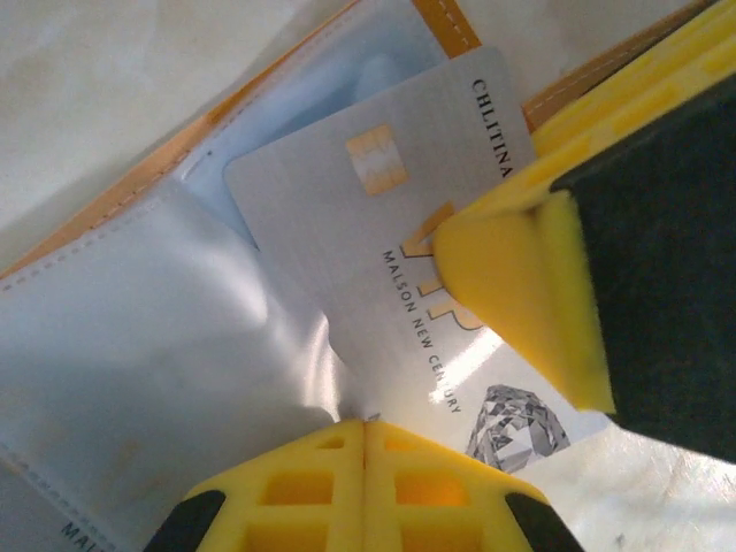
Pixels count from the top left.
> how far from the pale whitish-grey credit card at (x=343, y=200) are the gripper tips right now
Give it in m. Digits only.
0.050
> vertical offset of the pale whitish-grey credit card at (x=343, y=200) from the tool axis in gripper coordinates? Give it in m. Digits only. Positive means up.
0.048
